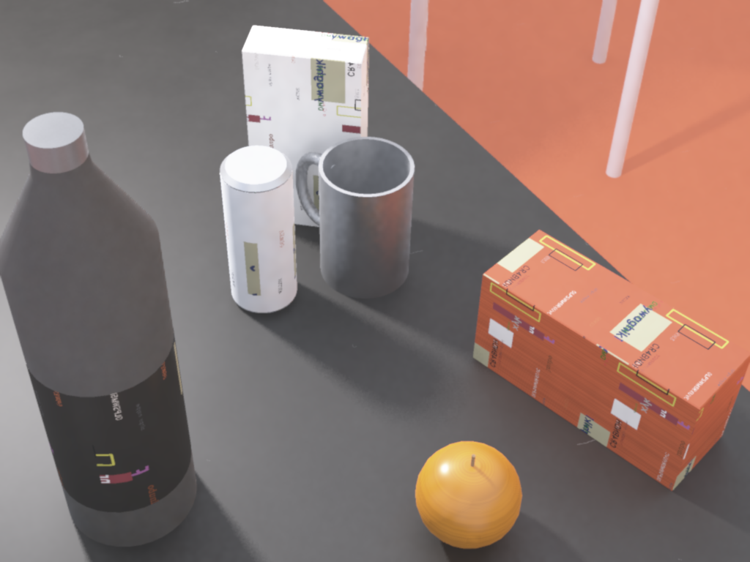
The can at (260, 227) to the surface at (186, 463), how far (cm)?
approx. 19.0 cm

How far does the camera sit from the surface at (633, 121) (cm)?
approx. 225.8 cm

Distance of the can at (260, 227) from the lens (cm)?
approx. 84.7 cm

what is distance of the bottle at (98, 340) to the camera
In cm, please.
approx. 62.1 cm

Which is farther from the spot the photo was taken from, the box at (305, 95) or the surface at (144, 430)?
the box at (305, 95)

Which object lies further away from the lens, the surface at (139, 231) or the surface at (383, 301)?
the surface at (383, 301)

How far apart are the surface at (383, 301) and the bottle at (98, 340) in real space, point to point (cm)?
approx. 34.6 cm

